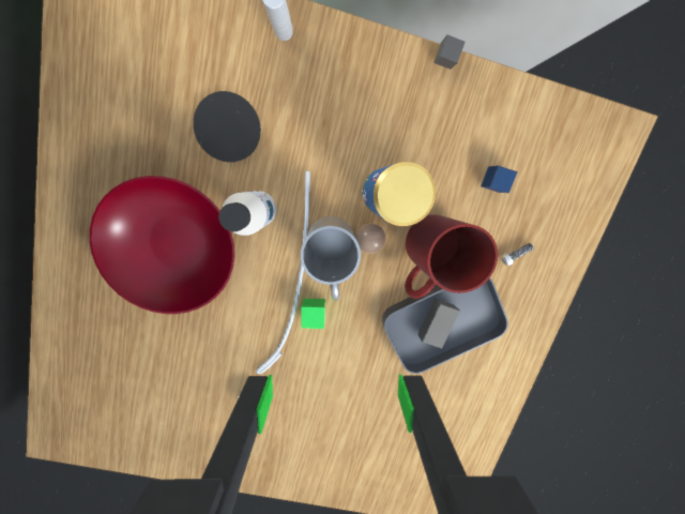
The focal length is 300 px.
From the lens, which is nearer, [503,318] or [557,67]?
[503,318]

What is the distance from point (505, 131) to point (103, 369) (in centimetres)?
70.5

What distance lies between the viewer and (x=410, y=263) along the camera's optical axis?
1.504 feet

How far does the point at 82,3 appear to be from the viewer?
36.5 centimetres

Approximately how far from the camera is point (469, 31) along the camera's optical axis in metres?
0.702

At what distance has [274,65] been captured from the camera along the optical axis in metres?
0.389

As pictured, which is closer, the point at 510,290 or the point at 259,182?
the point at 259,182

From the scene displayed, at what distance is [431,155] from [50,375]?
2.218 ft

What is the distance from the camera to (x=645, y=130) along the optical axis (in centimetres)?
42.5

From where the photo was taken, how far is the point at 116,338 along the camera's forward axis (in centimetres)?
46.9

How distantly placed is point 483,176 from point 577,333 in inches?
60.09

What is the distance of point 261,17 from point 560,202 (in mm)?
480

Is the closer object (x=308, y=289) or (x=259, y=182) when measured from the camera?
(x=259, y=182)

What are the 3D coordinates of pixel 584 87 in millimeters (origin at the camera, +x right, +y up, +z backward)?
(992, 694, -1235)

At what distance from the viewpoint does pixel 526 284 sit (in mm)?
474

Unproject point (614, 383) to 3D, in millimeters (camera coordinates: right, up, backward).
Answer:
(1427, -664, -1582)

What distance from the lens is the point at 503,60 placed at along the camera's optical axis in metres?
0.783
